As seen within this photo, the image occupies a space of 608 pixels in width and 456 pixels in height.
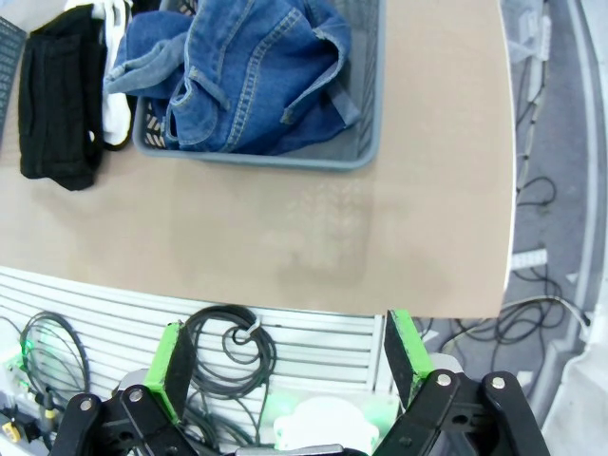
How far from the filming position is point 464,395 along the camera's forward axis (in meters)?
0.088

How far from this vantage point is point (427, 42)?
0.371 metres

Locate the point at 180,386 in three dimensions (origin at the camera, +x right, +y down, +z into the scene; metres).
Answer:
(-0.044, 0.053, 0.110)

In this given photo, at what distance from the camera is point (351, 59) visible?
1.248 ft

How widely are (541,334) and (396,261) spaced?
1315 mm

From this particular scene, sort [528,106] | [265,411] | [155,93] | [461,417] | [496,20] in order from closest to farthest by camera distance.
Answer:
[461,417] → [155,93] → [496,20] → [265,411] → [528,106]

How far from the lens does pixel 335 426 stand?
1.732ft

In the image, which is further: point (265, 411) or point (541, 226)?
point (541, 226)

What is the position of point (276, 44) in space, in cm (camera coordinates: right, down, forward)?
(-2.6, -18.4, 29.8)

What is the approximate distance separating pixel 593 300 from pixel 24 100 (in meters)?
1.983

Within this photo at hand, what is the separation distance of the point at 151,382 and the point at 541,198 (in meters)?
1.517

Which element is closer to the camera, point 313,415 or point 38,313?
point 313,415

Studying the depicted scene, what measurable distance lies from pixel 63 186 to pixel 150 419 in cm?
47.8

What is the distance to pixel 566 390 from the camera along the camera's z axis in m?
1.099

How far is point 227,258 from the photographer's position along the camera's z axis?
16.47 inches

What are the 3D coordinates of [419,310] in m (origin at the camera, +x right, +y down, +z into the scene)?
(0.140, 0.090, 0.398)

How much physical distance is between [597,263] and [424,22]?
1473 mm

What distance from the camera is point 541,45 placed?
3.517ft

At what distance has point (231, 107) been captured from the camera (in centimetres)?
29.3

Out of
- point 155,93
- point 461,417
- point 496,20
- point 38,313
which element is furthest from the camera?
point 38,313

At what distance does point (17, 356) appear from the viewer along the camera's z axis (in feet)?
1.952

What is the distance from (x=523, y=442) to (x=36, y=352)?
36.87 inches

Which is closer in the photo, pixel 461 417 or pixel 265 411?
pixel 461 417
